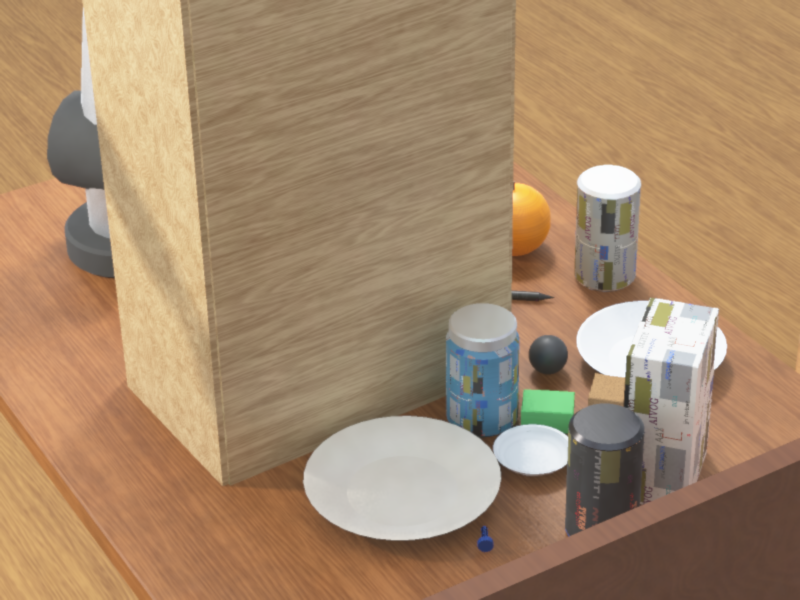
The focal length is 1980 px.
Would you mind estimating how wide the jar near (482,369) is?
0.07 metres
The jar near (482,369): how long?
0.13 metres
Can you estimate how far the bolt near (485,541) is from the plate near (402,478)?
0.13 metres
